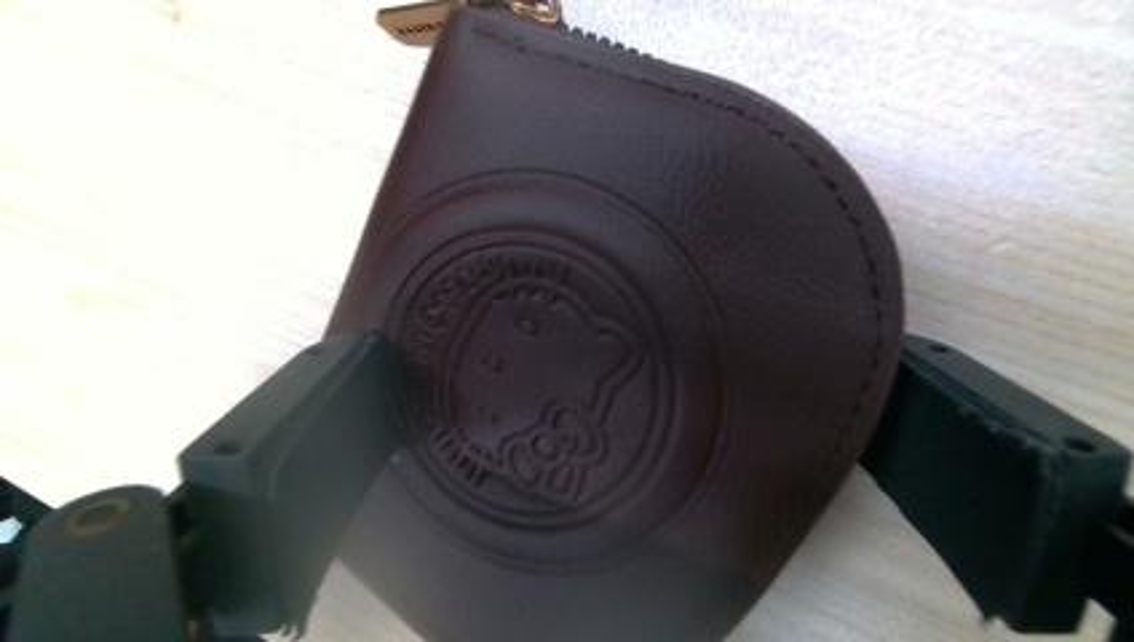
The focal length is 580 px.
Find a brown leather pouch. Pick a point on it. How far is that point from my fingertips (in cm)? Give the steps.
Where the fingertips would meet: pixel (612, 354), depth ~ 11.2 cm
Brown leather pouch: pixel (624, 276), depth ~ 8.5 cm
Forward = object depth - fingertip depth = 8.5 - 11.2 = -2.7 cm
Right of the fingertips ~ 0.0 cm
Down from the fingertips ~ -1.3 cm
Total distance = sqrt(forward**2 + right**2 + down**2) = sqrt((-2.7)**2 + 0.0**2 + (-1.3)**2) = 3.0 cm
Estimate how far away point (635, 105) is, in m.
0.08
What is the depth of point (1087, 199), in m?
0.09
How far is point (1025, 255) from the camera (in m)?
0.09
